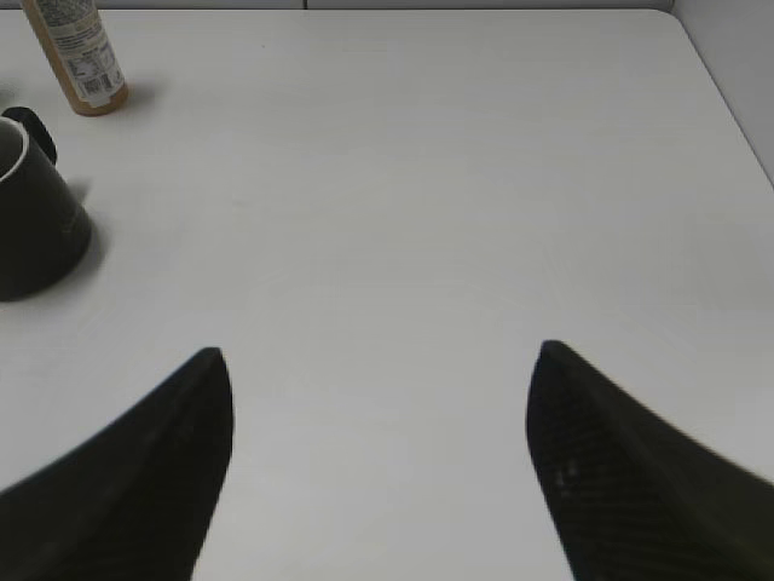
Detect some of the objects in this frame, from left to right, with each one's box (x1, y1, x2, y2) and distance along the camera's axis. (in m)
1. dark gray mug: [0, 108, 91, 300], 0.377 m
2. brown bottle: [21, 0, 128, 116], 0.469 m

